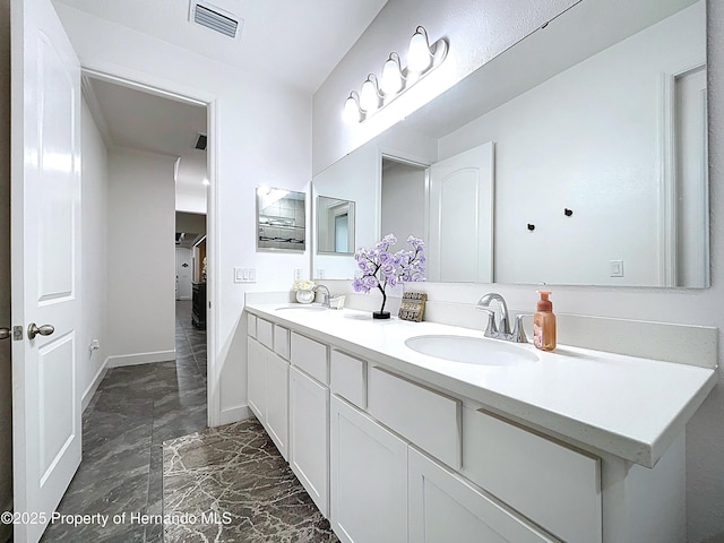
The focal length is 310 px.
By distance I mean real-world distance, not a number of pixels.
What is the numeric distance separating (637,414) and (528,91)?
1080 mm

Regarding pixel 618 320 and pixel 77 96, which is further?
pixel 77 96

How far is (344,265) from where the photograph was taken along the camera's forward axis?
7.15 feet

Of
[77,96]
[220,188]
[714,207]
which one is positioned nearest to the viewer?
[714,207]

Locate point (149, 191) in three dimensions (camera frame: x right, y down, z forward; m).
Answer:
(-2.49, -0.93, 3.67)

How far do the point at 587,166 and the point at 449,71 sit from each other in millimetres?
804

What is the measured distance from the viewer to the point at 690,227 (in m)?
0.78

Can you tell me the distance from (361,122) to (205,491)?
2212 millimetres

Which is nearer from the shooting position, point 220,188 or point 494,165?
point 494,165

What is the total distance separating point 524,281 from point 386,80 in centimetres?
134

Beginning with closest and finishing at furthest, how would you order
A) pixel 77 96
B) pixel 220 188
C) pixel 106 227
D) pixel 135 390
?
pixel 77 96 < pixel 220 188 < pixel 135 390 < pixel 106 227

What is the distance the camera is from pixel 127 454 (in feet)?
5.94

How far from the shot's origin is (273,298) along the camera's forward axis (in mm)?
2375

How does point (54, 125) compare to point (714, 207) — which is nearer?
point (714, 207)

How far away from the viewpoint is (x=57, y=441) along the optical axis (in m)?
1.39

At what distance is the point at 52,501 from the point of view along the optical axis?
1.32 meters

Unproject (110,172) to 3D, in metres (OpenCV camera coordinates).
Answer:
(-2.79, -1.10, 3.47)

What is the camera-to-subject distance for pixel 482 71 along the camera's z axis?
4.14ft

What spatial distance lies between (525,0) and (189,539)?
93.9 inches

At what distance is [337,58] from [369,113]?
0.60m

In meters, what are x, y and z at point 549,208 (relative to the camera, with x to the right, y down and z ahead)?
(0.63, -0.21, 1.05)

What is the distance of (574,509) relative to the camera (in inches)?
19.3

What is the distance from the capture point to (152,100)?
8.45ft
